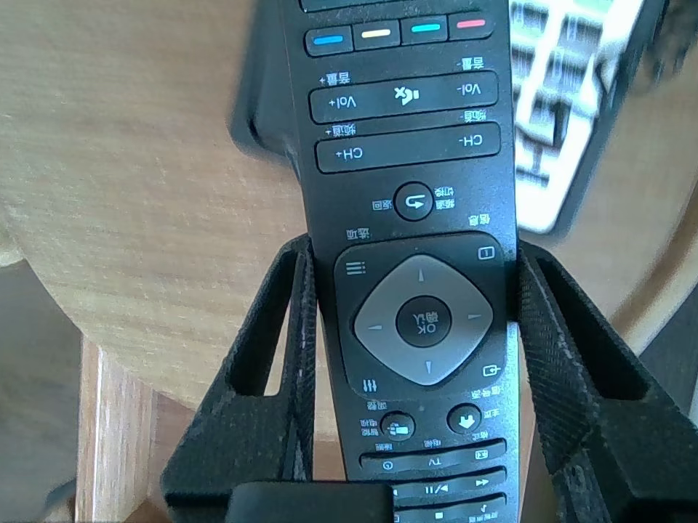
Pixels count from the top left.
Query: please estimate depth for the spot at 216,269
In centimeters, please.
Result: ~24.2 cm
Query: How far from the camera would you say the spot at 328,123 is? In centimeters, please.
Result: ~10.7 cm
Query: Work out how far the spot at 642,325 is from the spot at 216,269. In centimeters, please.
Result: ~21.2 cm
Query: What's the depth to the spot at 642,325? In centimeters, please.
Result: ~22.1 cm
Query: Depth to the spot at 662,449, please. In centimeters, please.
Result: ~6.7 cm
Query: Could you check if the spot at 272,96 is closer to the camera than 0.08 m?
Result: no
